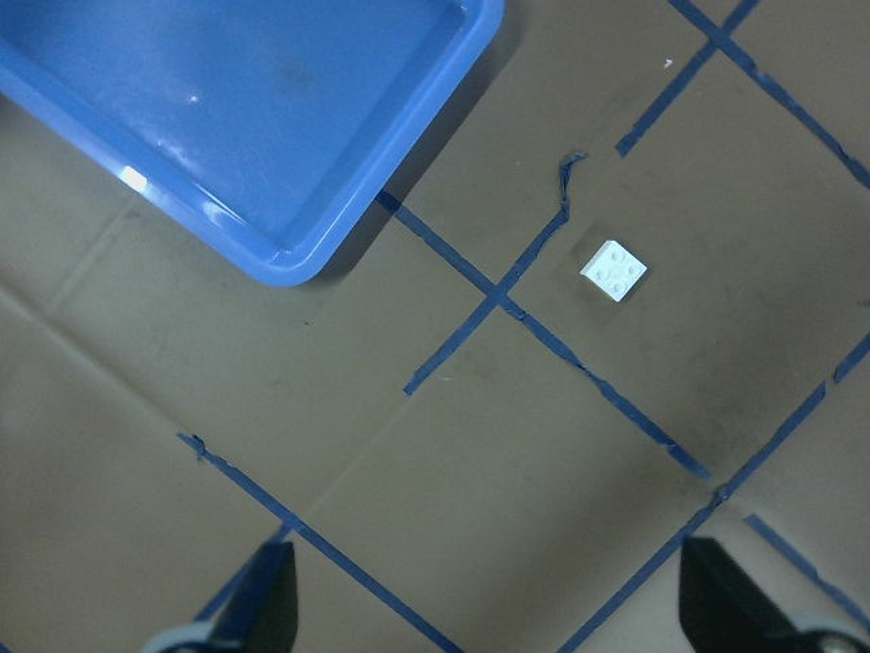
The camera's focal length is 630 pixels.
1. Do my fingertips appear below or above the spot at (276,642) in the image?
above
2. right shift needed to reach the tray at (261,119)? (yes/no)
no
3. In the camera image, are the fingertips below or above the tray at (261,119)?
below
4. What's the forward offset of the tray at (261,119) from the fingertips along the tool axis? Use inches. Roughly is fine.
12 in
